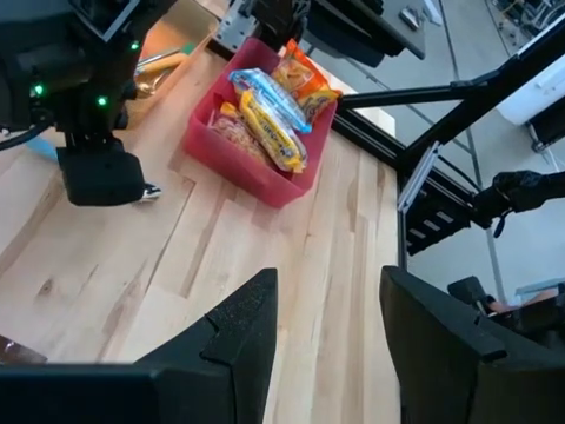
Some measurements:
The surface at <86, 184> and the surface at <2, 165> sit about 14 cm from each other.
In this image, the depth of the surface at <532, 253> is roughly 289 cm.
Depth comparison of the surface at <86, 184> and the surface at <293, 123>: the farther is the surface at <293, 123>.
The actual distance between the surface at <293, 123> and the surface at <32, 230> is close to 36 cm.
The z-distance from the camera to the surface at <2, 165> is 39 cm.
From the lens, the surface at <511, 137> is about 413 cm away.
